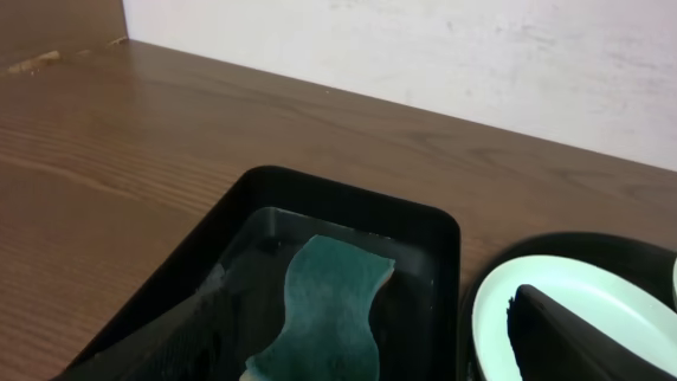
Query: Relative to the plate near (625, 314), is steering to the right a move away from or toward it?
Result: toward
Query: Viewed in portrait after an anticlockwise quarter-turn, does the plate near (625, 314) lie toward the bottom or top?
Result: top
